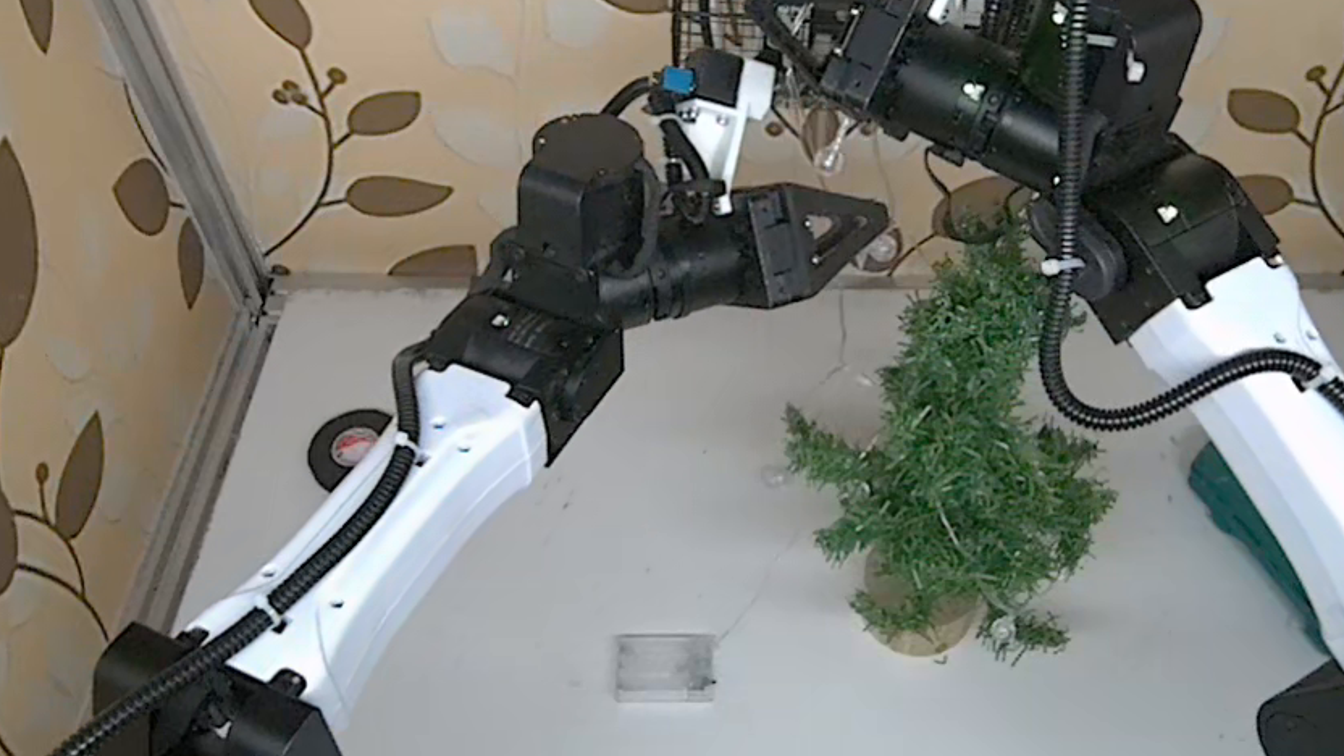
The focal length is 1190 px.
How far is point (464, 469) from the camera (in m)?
0.54
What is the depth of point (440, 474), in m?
0.54
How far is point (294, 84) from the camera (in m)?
1.09
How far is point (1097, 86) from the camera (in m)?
0.53
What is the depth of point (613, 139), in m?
0.60
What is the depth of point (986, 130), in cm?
59.3
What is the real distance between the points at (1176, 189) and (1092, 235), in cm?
5.0
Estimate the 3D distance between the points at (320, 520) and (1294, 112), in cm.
97.5
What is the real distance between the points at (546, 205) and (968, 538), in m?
0.37
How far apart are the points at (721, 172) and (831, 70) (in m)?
0.11
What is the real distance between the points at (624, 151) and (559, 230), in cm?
5.1
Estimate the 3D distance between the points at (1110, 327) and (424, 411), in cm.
32.3
